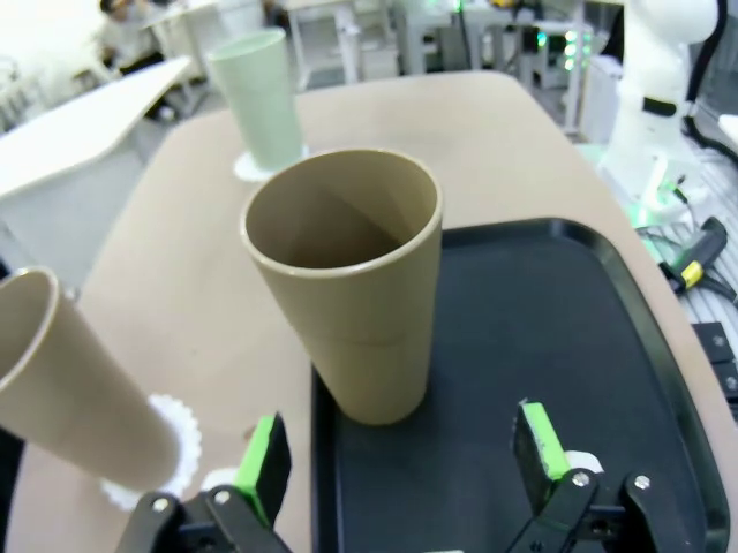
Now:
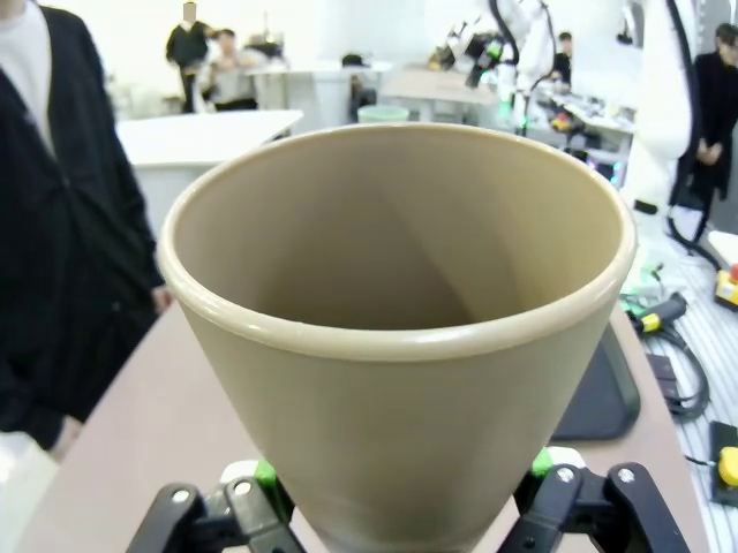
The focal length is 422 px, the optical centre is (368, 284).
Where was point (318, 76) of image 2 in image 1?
[222, 6]
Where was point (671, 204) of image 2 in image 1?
[691, 100]
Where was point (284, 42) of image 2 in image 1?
out of view
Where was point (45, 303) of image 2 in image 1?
out of view
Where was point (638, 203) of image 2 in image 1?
[647, 102]
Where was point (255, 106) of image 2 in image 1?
[161, 58]
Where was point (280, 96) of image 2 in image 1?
[187, 39]
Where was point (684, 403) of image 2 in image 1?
out of view
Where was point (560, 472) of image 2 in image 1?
on the gripper
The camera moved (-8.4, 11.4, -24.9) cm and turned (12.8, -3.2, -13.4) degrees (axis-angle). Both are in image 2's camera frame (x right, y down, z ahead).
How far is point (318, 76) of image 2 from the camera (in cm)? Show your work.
Same point in image 1: (222, 6)
Lens distortion: too large to triangulate
Depth ≈ 346.1 cm
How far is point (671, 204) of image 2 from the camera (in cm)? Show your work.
Same point in image 1: (691, 100)
Lens distortion: too large to triangulate
Depth ≈ 70.9 cm
